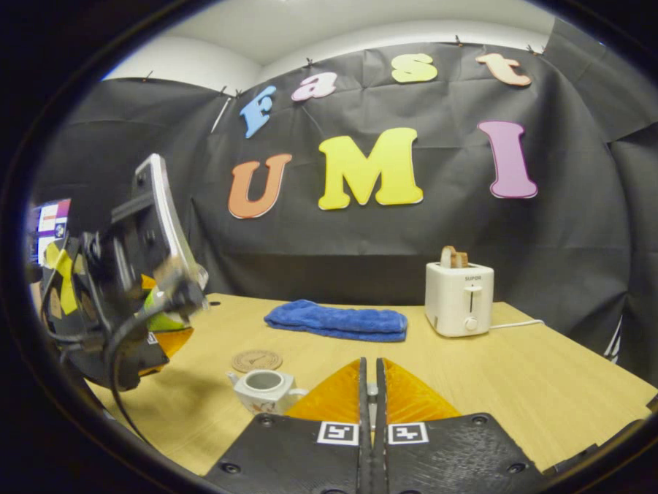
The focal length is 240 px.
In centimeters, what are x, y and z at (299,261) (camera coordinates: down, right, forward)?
(5.7, -10.2, 80.9)

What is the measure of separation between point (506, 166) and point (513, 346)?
0.56 meters

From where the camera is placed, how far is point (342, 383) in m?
0.11

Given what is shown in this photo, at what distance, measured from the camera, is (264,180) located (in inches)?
36.62

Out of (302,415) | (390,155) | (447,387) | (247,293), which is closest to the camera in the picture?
(302,415)

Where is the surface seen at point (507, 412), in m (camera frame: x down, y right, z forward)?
(0.219, 0.190, 0.145)

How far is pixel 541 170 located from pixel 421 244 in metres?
0.47

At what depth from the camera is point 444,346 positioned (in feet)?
1.23

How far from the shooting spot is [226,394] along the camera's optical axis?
252 mm

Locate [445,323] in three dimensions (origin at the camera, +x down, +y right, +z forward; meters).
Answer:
(0.179, 0.232, 0.418)

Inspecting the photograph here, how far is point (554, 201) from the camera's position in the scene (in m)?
0.44

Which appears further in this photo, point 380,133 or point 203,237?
point 203,237

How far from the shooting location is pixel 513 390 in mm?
183

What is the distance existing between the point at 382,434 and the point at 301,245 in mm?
765

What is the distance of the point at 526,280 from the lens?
50.6cm

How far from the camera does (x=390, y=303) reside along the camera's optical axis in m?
0.70

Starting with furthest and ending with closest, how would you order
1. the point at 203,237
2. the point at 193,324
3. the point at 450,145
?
1. the point at 203,237
2. the point at 450,145
3. the point at 193,324

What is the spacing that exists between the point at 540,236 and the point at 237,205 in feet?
3.71

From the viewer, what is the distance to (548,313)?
0.45 m

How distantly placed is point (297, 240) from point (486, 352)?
68.1 centimetres

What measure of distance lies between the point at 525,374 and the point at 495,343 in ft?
0.45

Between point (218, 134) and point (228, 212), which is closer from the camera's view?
point (228, 212)

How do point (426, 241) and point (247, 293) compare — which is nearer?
point (426, 241)
